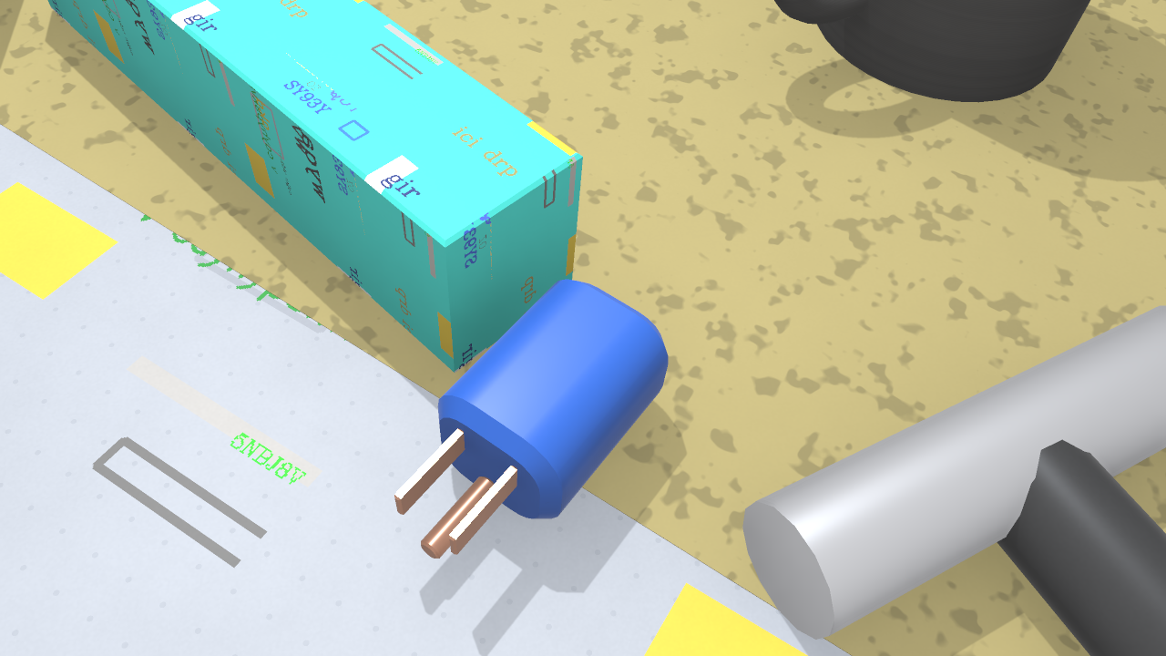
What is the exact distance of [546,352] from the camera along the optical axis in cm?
18.0

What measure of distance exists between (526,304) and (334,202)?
48 mm

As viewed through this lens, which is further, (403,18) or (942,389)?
(403,18)

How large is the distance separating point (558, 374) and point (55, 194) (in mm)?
145

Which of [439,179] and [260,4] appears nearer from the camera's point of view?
[439,179]

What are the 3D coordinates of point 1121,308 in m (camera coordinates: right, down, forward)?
(0.135, -0.005, 0.233)

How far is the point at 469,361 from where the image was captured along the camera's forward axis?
0.21m

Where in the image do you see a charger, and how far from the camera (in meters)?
(541,410), 0.172 meters

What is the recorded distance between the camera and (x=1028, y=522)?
174 millimetres

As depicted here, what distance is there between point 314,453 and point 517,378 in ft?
0.17

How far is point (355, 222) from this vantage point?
7.85 inches

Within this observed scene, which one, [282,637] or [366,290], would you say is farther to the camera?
[366,290]

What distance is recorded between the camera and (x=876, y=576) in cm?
16.3

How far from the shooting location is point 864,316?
226mm

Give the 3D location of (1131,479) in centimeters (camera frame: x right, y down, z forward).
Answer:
(12.0, 3.3, 20.3)

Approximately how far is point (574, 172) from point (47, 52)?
0.568 feet

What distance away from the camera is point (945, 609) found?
0.18m

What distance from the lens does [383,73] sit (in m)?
0.20
